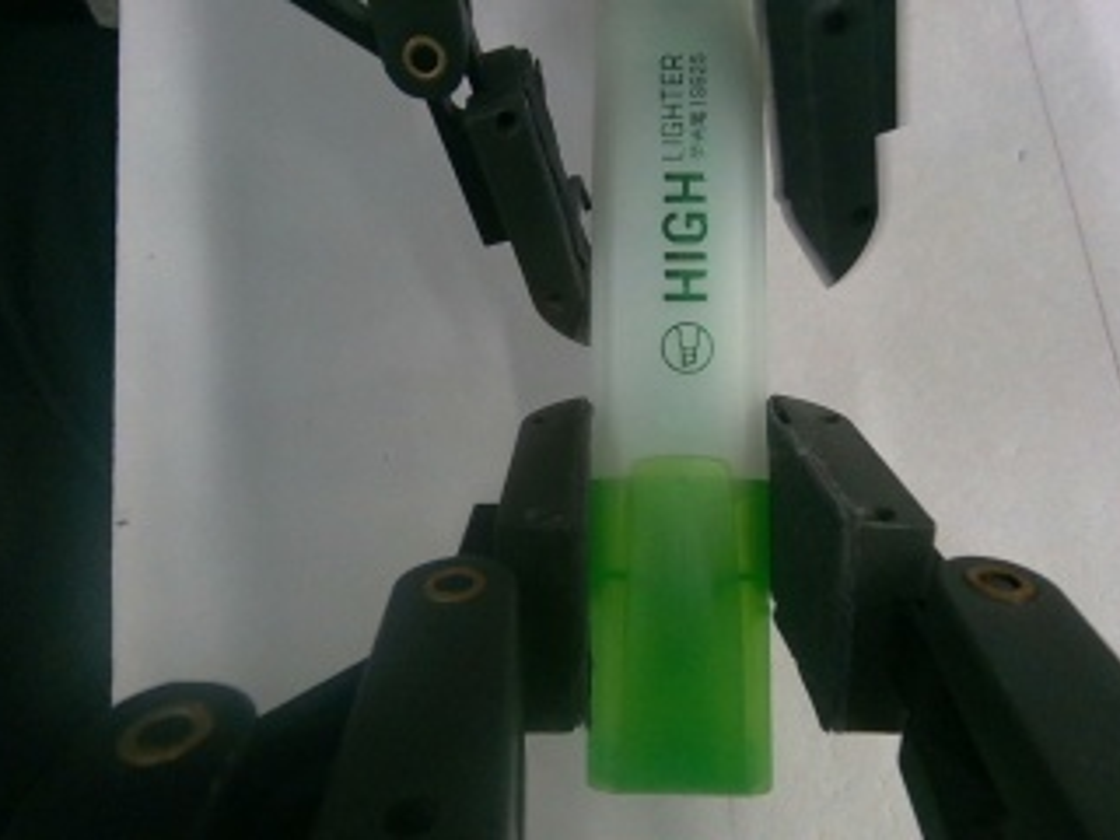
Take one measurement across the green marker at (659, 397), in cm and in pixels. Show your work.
Actual size ≈ 1.9 cm
Edge pixels: (596, 397), (764, 397)
Apparent size = 764 - 596 = 168 px
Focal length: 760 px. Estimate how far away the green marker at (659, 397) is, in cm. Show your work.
Distance = focal length · actual size / apparent size = 760 · 1.9 / 168 = 8.6 cm
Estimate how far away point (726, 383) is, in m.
0.085
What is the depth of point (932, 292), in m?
0.158
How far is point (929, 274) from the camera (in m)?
0.158
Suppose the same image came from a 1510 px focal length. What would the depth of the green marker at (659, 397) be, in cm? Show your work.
Distance = focal length · actual size / apparent size = 1510 · 1.9 / 168 = 17.1 cm
